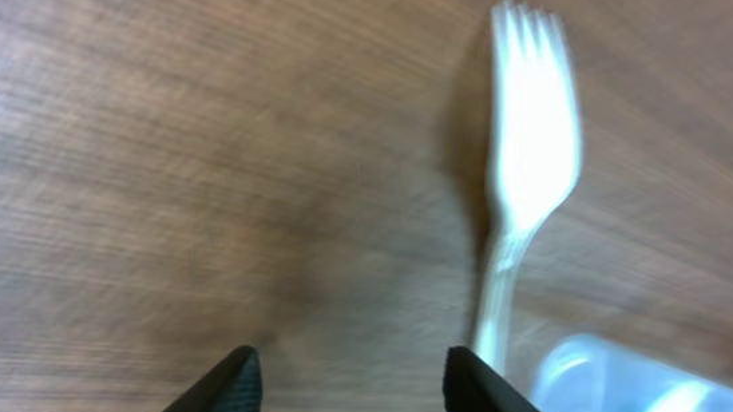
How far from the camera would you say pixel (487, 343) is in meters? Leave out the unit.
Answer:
0.14
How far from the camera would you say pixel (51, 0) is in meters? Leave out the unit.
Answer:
0.08
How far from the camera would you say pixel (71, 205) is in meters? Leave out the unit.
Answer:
0.09
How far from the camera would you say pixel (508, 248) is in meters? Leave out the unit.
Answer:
0.14
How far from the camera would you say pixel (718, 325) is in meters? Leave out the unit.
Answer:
0.20
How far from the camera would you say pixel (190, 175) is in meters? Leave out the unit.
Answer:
0.10
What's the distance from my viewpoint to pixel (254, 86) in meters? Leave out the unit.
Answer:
0.10
